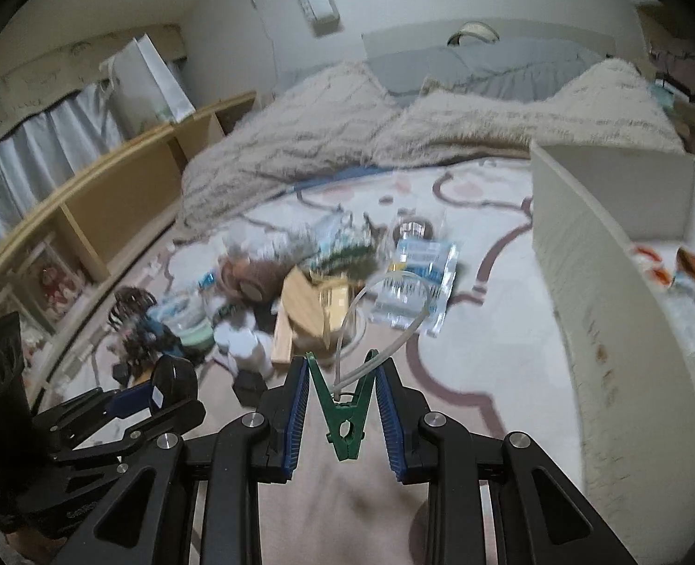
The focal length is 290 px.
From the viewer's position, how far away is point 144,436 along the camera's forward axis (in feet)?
0.34

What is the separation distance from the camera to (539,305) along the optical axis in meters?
0.21

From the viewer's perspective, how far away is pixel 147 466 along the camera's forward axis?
0.158 ft

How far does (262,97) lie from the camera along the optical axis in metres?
1.13

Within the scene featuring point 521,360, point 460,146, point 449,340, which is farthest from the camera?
point 460,146

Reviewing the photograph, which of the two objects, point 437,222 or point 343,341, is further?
point 437,222

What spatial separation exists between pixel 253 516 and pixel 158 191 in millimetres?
1218

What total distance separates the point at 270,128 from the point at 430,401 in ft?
2.41

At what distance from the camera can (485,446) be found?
66mm

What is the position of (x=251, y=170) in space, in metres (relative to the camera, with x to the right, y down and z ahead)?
(-0.218, -0.256, 0.594)

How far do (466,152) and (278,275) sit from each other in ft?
1.21

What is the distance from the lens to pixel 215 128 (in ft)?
3.04

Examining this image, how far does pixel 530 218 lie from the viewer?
297 millimetres

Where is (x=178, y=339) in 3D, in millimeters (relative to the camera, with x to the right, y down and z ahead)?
(-186, 62, 272)

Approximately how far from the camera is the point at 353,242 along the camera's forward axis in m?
0.29

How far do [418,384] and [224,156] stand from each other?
2.246 feet

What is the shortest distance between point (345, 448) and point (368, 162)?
0.55m

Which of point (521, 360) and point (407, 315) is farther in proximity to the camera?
point (407, 315)

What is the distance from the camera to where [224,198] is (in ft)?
1.88

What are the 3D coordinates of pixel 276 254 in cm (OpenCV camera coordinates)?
(-7.4, -3.0, 29.4)

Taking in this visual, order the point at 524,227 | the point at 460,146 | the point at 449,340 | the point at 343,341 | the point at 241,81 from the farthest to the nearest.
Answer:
the point at 241,81 > the point at 460,146 > the point at 524,227 > the point at 343,341 > the point at 449,340

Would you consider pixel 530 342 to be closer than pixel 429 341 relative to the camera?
Yes

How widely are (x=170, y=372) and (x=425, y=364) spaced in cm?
17.8
